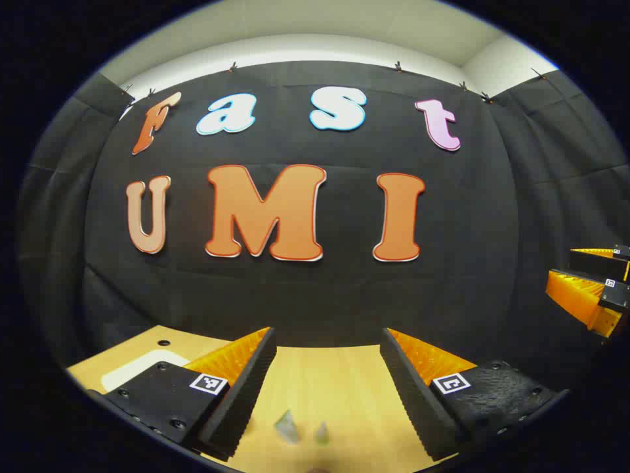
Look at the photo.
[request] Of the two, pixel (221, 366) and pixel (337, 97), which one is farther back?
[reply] pixel (337, 97)
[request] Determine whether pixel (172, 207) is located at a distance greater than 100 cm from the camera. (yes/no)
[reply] no
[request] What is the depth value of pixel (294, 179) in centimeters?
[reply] 63.7 cm
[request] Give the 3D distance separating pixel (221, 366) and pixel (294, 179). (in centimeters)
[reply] 62.2 cm
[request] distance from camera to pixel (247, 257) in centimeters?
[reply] 63.6 cm
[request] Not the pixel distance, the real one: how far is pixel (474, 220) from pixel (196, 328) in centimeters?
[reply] 115.5 cm
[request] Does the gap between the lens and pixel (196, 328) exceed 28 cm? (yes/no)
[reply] yes
